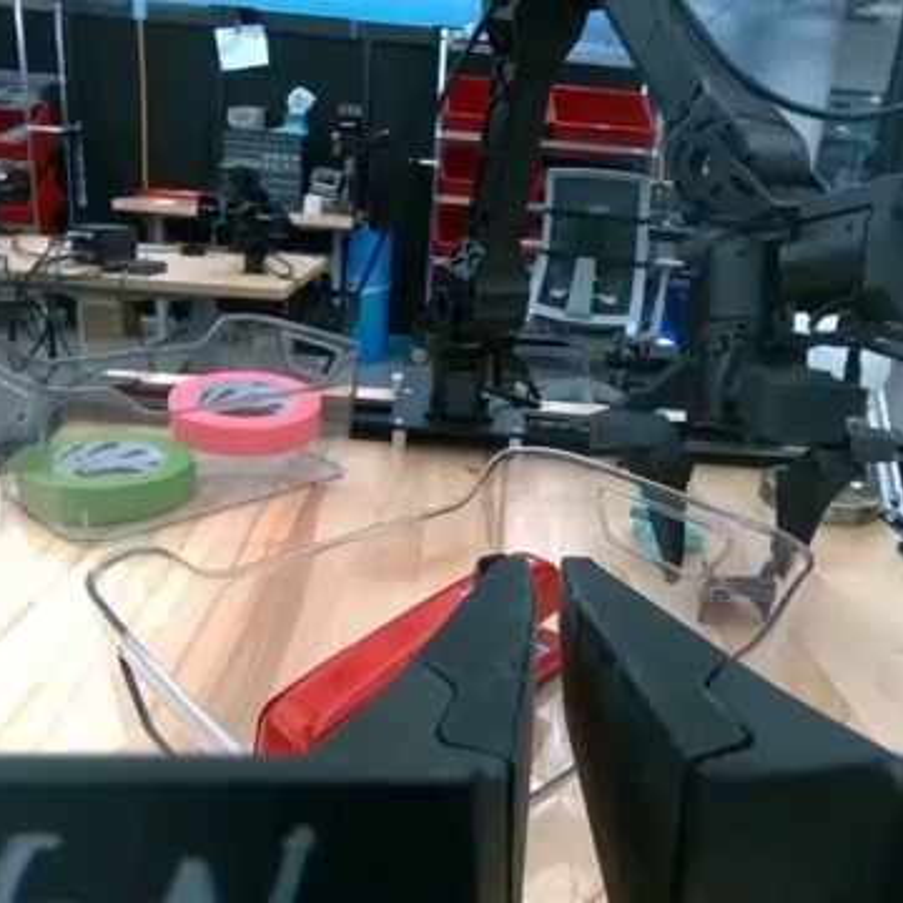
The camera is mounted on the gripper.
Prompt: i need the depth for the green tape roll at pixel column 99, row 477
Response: Approximately 54.6 centimeters

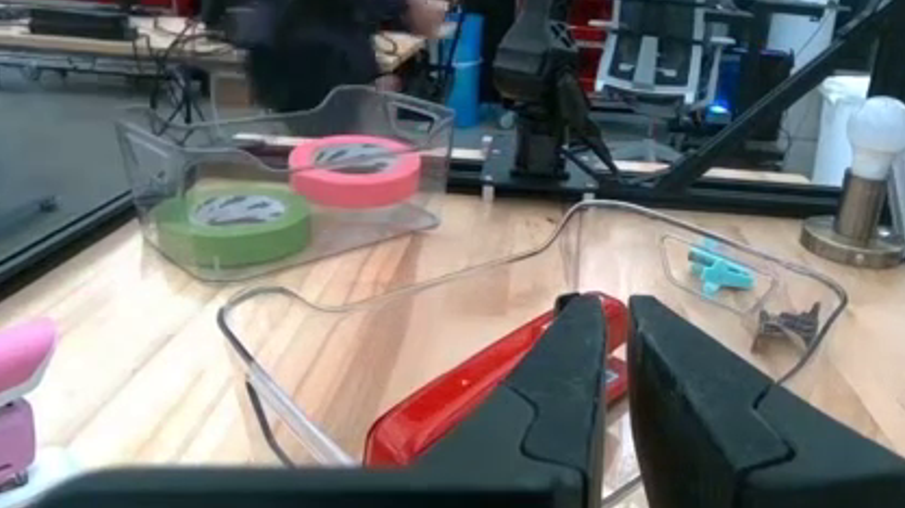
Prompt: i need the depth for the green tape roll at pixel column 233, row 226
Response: Approximately 54.7 centimeters

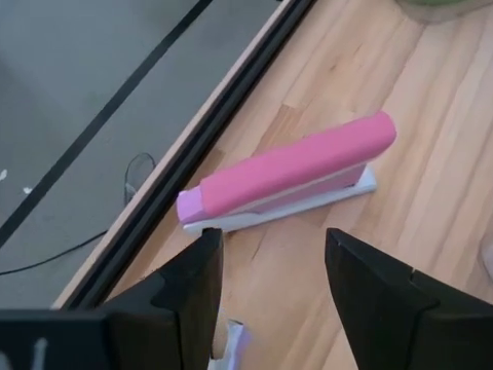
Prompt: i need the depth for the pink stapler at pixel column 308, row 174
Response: Approximately 23.5 centimeters

